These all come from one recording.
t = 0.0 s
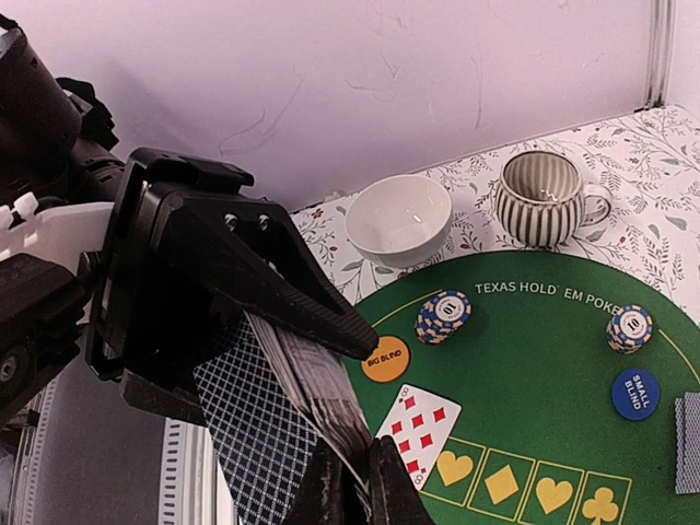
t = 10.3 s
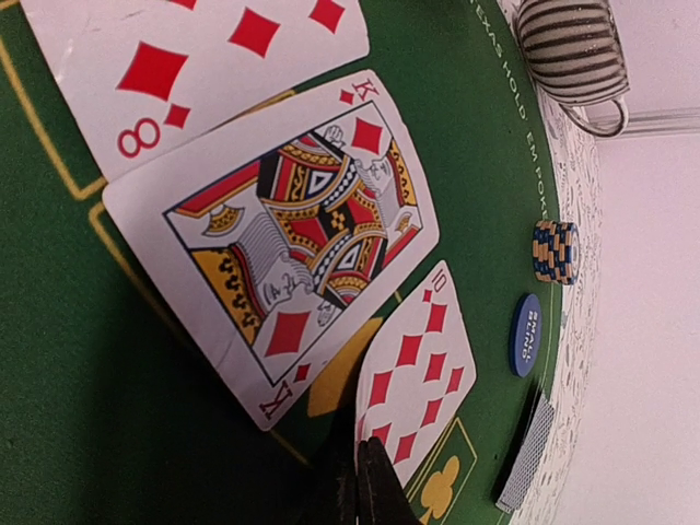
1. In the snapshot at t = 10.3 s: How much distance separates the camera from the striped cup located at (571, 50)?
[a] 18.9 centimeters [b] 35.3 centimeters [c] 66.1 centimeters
a
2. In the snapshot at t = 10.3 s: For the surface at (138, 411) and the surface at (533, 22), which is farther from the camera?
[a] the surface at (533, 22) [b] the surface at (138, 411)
a
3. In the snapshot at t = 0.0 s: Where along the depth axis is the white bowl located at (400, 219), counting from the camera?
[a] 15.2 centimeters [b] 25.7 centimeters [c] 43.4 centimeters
c
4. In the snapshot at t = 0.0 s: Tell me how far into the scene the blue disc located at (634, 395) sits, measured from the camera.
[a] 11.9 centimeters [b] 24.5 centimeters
b
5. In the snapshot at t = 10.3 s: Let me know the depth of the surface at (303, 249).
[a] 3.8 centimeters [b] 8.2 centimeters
b
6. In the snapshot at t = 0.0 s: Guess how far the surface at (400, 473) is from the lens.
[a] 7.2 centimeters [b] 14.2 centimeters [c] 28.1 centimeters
a
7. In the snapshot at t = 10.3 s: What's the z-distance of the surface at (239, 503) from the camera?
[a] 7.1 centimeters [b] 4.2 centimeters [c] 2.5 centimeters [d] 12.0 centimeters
a
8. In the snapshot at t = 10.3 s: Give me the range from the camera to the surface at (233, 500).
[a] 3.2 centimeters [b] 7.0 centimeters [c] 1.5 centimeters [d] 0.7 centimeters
b
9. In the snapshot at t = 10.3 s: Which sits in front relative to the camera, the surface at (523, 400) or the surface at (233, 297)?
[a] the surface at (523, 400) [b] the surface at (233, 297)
b
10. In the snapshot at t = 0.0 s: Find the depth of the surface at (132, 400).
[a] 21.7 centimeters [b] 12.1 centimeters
b
